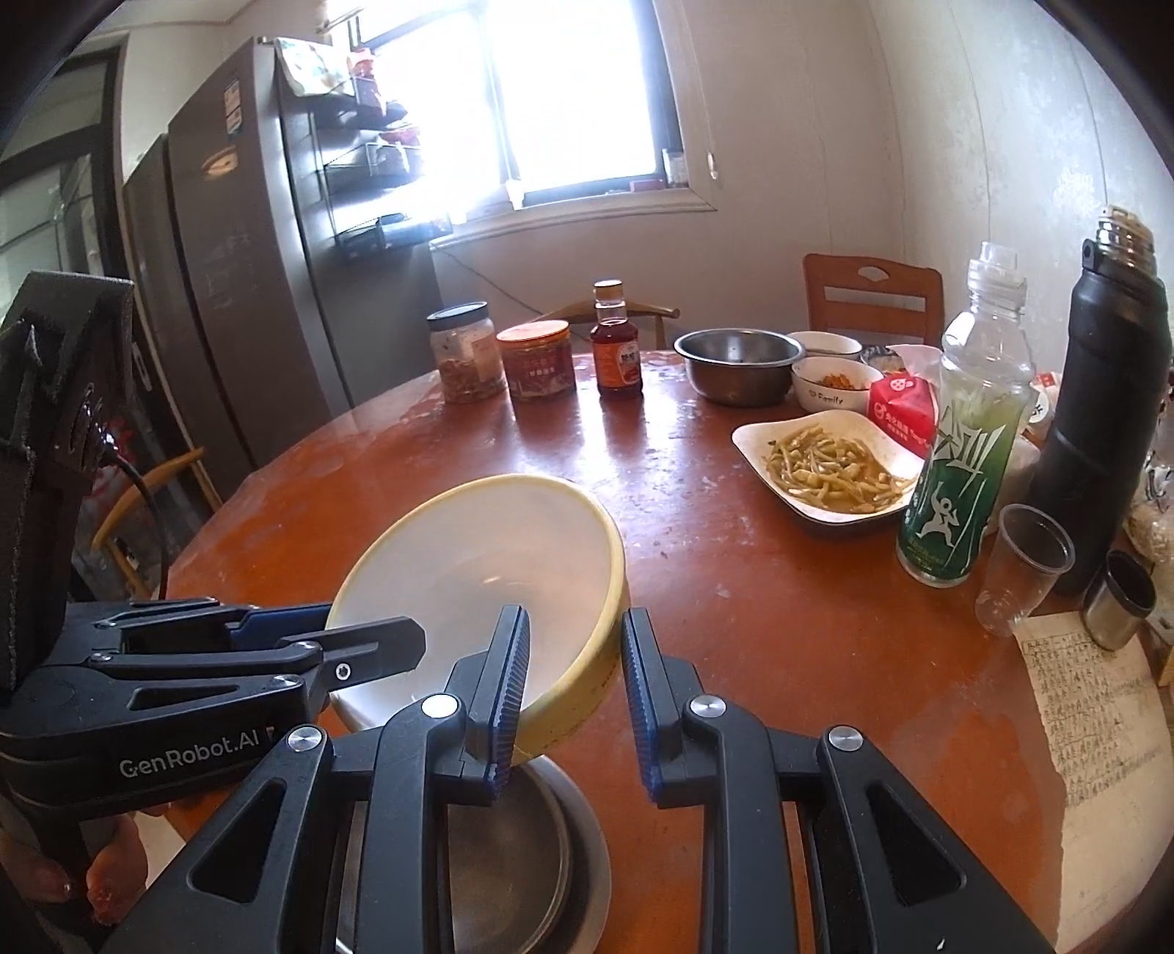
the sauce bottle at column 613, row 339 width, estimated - 5.8 centimetres
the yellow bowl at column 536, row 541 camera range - 17.6 centimetres
